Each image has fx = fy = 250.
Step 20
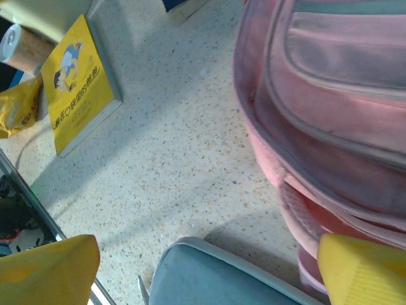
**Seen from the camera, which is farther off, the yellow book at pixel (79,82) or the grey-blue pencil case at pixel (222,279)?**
yellow book

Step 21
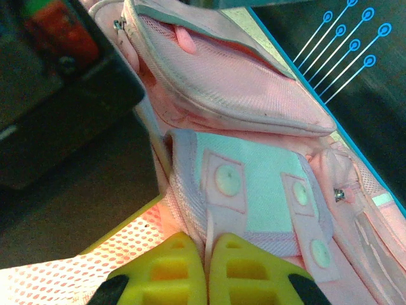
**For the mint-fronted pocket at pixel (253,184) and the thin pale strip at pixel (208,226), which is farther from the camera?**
mint-fronted pocket

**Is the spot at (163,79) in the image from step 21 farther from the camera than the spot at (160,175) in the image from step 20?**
Nope.

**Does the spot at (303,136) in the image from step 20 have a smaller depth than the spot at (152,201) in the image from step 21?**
Nope.

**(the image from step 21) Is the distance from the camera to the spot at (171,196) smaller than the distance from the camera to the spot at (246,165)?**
Yep.

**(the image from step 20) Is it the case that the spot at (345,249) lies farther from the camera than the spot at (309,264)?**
Nope.

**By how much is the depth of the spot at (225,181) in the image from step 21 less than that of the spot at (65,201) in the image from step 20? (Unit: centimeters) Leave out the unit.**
25.9

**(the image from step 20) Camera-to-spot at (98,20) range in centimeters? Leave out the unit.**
43.7

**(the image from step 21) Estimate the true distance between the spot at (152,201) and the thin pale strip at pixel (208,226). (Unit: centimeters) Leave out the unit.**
2.2

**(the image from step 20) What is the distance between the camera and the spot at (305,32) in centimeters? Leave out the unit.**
17.0

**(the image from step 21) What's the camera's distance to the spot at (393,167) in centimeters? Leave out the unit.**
38.0

